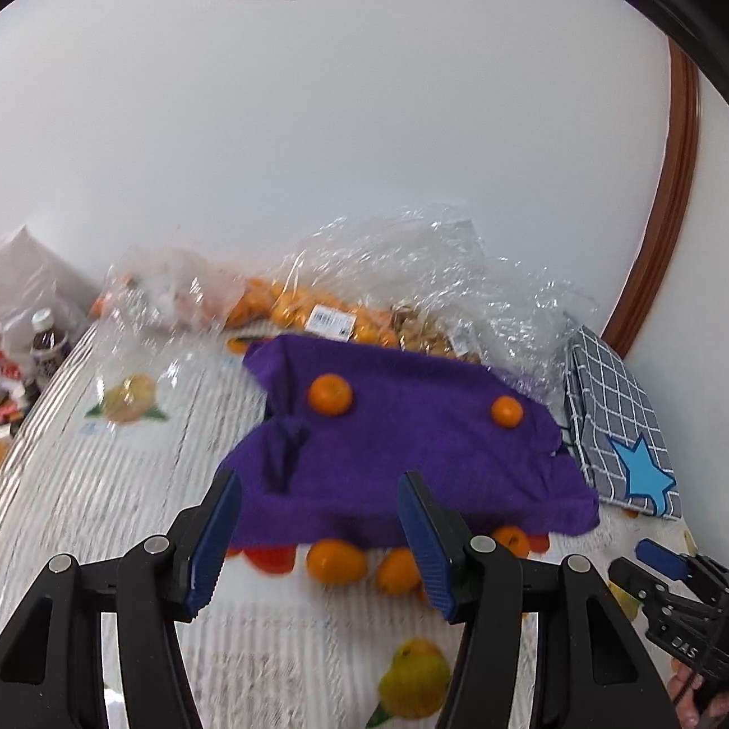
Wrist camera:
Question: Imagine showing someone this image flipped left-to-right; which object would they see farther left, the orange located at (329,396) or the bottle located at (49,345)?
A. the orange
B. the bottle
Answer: A.

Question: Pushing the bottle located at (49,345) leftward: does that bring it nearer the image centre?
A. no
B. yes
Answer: A.

